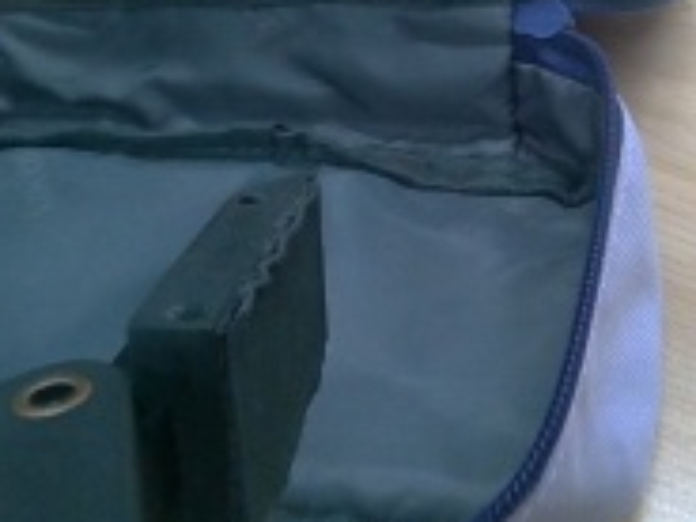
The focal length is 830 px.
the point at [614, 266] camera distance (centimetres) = 14
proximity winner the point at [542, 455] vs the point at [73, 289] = point at [542, 455]
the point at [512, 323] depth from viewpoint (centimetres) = 17
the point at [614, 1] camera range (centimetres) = 18
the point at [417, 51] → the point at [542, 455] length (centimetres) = 11
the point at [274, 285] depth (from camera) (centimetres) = 8
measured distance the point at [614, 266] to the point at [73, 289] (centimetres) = 13
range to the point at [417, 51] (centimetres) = 20
